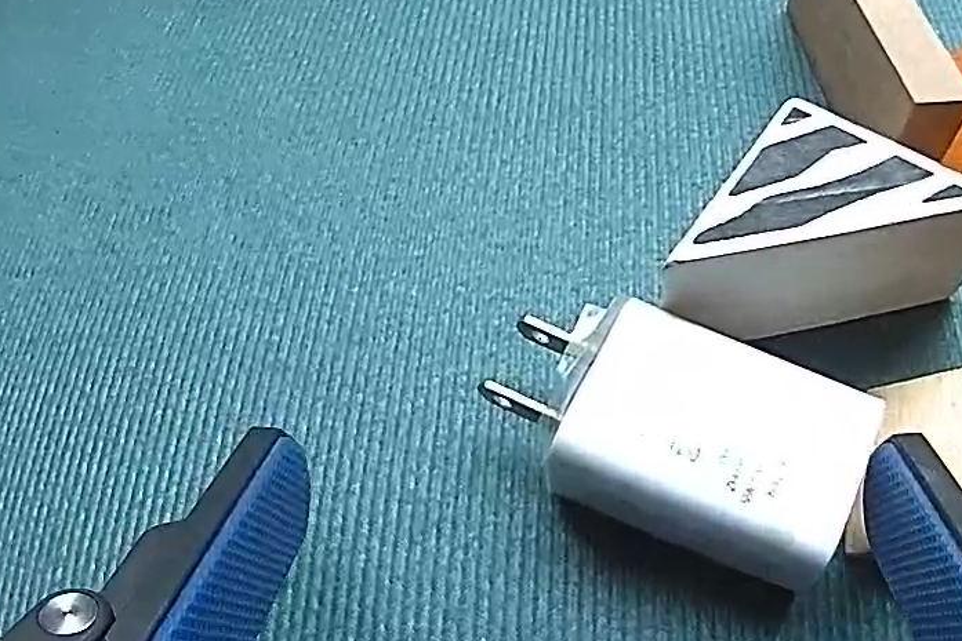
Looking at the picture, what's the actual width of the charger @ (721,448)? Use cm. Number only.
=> 3.1
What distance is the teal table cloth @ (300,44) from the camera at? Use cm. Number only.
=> 19.9
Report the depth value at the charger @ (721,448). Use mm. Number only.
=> 113
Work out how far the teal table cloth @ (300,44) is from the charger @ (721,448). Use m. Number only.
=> 0.144
